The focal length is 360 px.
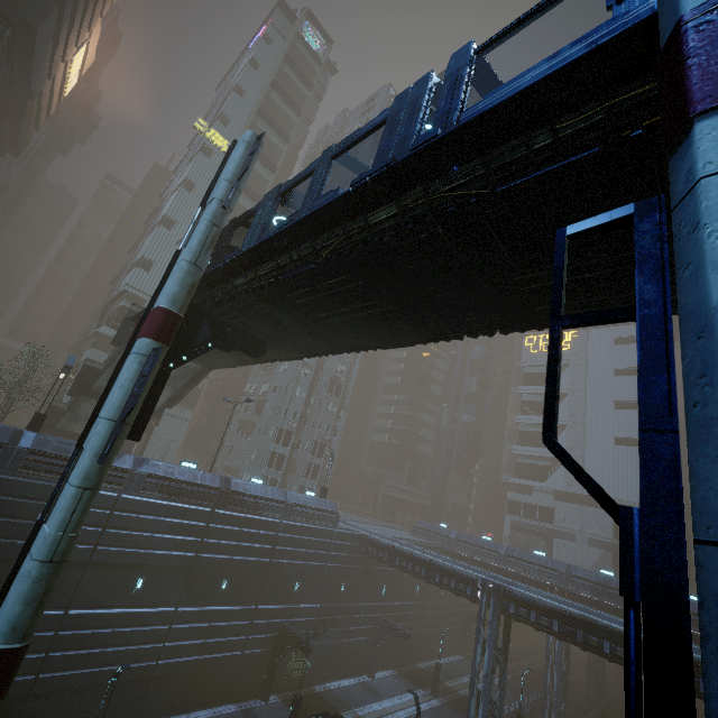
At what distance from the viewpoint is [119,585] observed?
68.8ft

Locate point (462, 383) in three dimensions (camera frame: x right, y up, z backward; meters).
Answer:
(21.72, -5.05, -75.12)

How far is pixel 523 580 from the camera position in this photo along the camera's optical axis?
37.1 meters

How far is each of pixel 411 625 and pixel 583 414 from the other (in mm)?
45344

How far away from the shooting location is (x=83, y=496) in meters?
9.51

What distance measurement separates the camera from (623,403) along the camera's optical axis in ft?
196

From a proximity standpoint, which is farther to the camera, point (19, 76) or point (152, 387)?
point (19, 76)

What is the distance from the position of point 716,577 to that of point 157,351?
11.8 meters

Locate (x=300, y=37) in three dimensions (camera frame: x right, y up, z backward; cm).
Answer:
(-918, 5011, -5597)

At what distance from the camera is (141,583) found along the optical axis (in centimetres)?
2167

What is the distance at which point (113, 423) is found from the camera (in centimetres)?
1005

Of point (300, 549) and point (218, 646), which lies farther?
point (300, 549)

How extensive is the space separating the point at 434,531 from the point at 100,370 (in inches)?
1575

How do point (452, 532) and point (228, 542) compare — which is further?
point (452, 532)

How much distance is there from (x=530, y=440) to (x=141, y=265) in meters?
67.8

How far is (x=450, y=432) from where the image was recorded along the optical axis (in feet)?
231

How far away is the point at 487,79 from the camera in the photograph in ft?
26.5

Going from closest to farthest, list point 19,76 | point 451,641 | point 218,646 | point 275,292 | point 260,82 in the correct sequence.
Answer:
point 275,292
point 218,646
point 19,76
point 451,641
point 260,82

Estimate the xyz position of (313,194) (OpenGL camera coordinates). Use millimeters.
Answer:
(-1216, 4399, -9609)

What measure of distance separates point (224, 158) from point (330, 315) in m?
8.43

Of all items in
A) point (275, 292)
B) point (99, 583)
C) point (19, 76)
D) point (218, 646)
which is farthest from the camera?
point (19, 76)

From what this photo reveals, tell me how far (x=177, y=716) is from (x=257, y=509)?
40.8 ft

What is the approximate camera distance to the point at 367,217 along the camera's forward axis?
7.43 metres
